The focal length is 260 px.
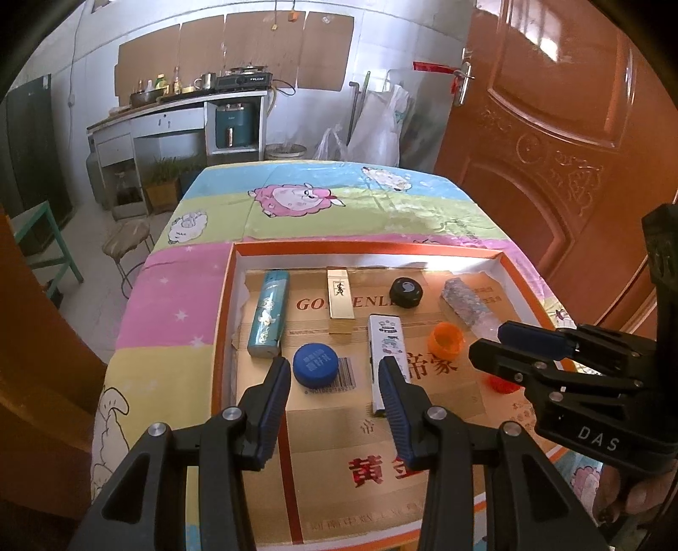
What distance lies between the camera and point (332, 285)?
0.21 m

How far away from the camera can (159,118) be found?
935 mm

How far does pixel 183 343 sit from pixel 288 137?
1883 millimetres

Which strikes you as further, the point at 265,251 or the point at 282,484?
the point at 265,251

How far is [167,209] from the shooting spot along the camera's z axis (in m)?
1.41

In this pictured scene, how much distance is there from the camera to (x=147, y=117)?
2.957 feet

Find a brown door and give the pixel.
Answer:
(551, 127)

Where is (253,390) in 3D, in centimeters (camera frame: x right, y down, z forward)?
(-3.3, 3.7, 9.3)

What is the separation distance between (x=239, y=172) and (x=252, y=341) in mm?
367

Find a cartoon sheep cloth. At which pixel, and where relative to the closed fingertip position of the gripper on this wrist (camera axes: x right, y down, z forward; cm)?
(297, 199), offset (-5.5, -17.1, 21.5)

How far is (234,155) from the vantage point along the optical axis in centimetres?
134.2

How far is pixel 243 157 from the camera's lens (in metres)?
1.37

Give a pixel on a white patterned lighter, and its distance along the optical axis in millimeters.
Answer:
[388, 346], 178 millimeters

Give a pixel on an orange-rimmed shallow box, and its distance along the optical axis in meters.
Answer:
[227,298], 0.179 meters

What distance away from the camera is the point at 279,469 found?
12.7 cm

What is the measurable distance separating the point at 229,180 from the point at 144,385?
1.158 ft

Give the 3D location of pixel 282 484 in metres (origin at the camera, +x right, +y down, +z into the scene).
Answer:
(-0.032, 0.110, 0.121)

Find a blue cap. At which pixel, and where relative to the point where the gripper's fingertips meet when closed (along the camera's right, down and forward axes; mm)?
[316, 365], offset (-13, 8, 29)

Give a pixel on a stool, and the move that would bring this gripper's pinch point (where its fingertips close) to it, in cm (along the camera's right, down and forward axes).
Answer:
(127, 242), offset (-86.1, -25.9, 66.8)

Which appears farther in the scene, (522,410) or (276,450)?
(522,410)

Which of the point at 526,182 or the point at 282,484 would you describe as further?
the point at 526,182

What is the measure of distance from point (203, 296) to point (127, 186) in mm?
1842

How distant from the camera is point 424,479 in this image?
131 mm
